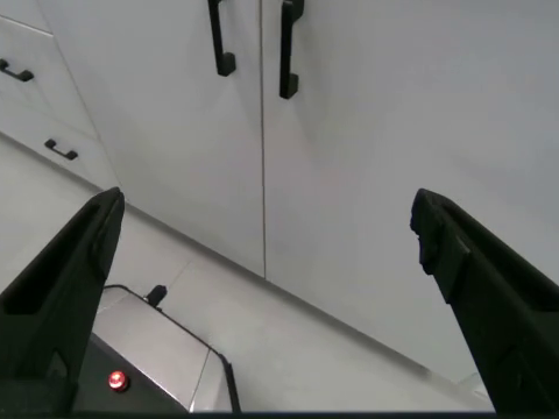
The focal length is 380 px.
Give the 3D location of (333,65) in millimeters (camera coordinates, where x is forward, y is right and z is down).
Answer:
(358, 49, -133)

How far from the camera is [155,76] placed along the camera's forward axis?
50.4cm

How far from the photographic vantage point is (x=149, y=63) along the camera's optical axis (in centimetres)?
49.2

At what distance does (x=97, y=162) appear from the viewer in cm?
83.3

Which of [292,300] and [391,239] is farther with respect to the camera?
[292,300]

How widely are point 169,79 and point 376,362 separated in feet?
2.158

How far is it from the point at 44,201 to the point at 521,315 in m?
1.191

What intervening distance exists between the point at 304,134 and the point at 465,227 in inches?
13.49

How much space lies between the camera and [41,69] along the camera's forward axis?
26.07 inches

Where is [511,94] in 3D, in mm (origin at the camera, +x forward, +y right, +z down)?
(300, 172, -86)

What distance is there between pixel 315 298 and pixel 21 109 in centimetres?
80.9

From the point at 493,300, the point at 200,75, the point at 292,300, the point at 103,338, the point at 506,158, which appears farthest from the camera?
the point at 292,300

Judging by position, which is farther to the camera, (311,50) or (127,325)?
(127,325)

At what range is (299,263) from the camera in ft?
2.185

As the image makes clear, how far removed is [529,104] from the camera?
299 millimetres

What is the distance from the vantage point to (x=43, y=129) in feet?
2.849

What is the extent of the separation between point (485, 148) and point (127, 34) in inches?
16.98

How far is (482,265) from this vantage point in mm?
95

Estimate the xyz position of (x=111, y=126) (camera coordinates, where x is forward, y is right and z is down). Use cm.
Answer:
(67.6, -31.3, -15.4)

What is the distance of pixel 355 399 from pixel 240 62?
65.2 cm

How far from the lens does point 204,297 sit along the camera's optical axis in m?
0.869

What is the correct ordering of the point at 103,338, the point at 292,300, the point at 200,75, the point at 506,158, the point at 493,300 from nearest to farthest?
the point at 493,300
the point at 506,158
the point at 200,75
the point at 103,338
the point at 292,300

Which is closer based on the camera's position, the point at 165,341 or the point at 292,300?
the point at 165,341
